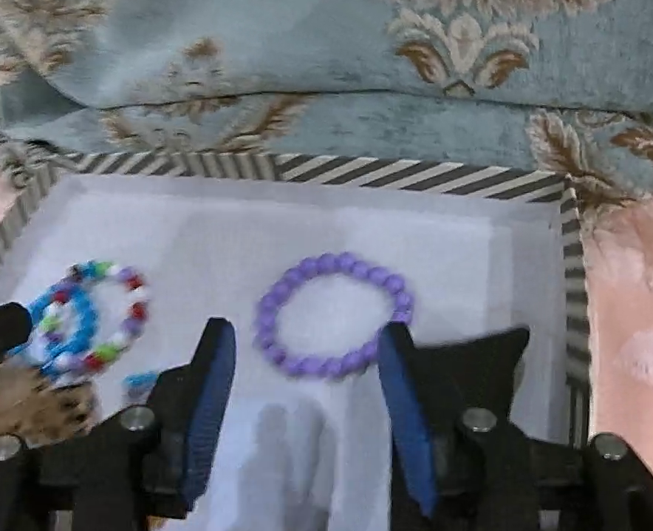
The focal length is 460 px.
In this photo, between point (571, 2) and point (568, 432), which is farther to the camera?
point (571, 2)

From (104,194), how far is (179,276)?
10.1cm

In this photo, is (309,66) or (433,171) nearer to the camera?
(433,171)

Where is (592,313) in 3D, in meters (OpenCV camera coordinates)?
(0.098, 0.020, 0.146)

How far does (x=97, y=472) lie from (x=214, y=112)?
25.6 centimetres

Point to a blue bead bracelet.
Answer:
(77, 313)

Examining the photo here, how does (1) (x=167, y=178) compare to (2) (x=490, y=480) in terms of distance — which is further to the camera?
(1) (x=167, y=178)

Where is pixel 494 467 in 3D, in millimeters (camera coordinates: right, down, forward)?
(29, 35, 69)

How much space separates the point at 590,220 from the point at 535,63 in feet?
0.29

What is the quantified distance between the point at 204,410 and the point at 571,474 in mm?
74

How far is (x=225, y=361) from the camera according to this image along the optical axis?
0.11 meters

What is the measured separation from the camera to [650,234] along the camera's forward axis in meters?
0.19

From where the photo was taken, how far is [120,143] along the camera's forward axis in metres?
0.33

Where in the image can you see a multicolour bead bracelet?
(134, 302)

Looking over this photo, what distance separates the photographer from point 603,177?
19.7 centimetres

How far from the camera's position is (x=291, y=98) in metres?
0.26

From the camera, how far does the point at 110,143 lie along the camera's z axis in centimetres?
32.5

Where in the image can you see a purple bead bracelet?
[334,313]

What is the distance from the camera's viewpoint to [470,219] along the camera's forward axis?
218mm

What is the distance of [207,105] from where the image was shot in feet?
0.92
